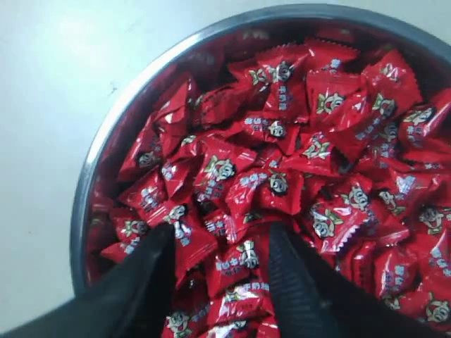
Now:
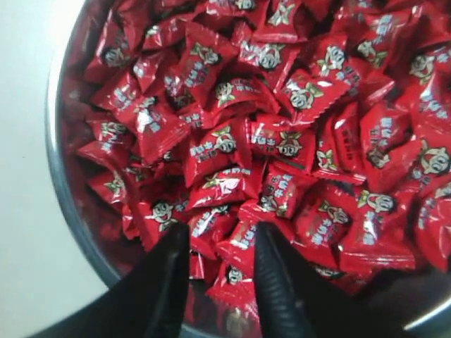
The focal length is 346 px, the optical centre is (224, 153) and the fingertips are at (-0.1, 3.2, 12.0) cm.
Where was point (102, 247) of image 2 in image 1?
out of view
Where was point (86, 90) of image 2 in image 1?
[114, 186]
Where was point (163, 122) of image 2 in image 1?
[192, 237]
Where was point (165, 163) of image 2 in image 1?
[188, 273]
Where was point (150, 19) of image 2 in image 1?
[187, 130]
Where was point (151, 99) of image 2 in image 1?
[181, 210]
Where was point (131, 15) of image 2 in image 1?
[168, 124]
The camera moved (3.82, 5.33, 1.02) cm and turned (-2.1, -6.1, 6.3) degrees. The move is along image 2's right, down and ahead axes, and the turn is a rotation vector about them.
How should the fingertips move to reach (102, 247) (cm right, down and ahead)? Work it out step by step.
Match in image 1: out of view, so can't triangulate
Depth ≈ 17.8 cm
Right of the camera = (x − centre x) × depth / focal length = (102 − 224) × 17.8 / 346 = -6.3 cm
Down from the camera = (y − centre y) × depth / focal length = (247 − 153) × 17.8 / 346 = 4.8 cm
Offset = (right, down, depth) − fingertips = (-6.3, 4.8, 17.8) − (-0.1, 3.2, 12.0) = (-6.2, 1.6, 5.8) cm
Would the fingertips close on that exact spot? no
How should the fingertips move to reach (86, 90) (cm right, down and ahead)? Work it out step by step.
Match in image 1: (114, 186)
Lens distortion: small
Without the rotation = (114, 186) rotated by (2.1, 6.1, -6.3) degrees = (157, 182)
Parallax in y = 182 − 90 = 92 px
Pixels from centre = 182 − 153 = 29 px
Depth = (focal length × move down − pixels from centre × move ahead) / parallax = (346 × 5.33 − 29 × 1.02) / 92 = (1844.18 − 29.58) / 92 = 1814.6 / 92 = 19.7 cm
Right of the camera = (x − centre x) × depth / focal length = (86 − 224) × 19.7 / 346 = -7.9 cm
Down from the camera = (y − centre y) × depth / focal length = (90 − 153) × 19.7 / 346 = -3.6 cm
Offset = (right, down, depth) − fingertips = (-7.9, -3.6, 19.7) − (-0.1, 3.2, 12.0) = (-7.8, -6.8, 7.7) cm
Would the fingertips close on that exact spot? no
